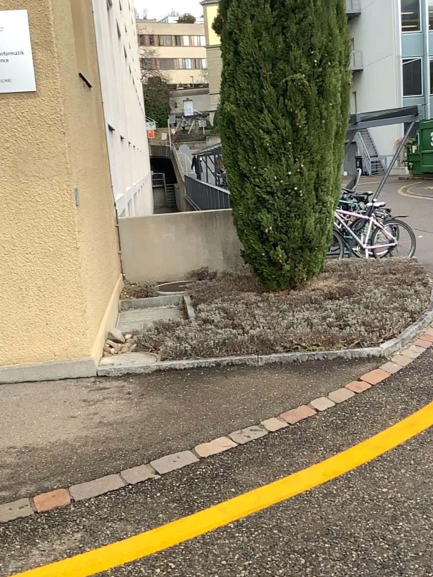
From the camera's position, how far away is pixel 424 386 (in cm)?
442

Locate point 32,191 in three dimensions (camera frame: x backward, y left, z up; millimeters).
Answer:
(-4699, 1218, 645)

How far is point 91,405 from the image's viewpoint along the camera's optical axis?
14.3ft

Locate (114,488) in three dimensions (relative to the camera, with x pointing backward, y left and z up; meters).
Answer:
(-3.35, 0.47, -0.94)

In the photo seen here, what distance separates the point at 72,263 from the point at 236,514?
240 cm

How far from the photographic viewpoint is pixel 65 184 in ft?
15.6

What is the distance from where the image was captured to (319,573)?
102 inches

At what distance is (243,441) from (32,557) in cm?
134

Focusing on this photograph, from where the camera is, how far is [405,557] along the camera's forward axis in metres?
2.66

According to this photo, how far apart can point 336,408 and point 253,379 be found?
29.0 inches

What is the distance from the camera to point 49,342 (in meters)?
4.90

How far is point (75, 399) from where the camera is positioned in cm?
450

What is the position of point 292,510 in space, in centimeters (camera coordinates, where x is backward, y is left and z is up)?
(-306, -33, -97)

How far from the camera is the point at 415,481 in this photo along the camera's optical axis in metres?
3.24

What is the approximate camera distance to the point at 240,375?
481cm
